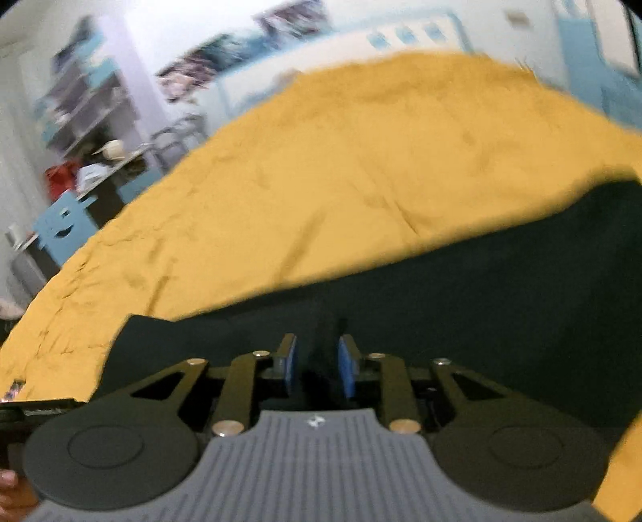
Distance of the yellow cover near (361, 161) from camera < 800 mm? yes
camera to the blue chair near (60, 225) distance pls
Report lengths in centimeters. 126.2 cm
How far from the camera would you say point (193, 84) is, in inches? 63.4 in
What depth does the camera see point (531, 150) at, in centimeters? 32.6 cm
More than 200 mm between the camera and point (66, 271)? yes
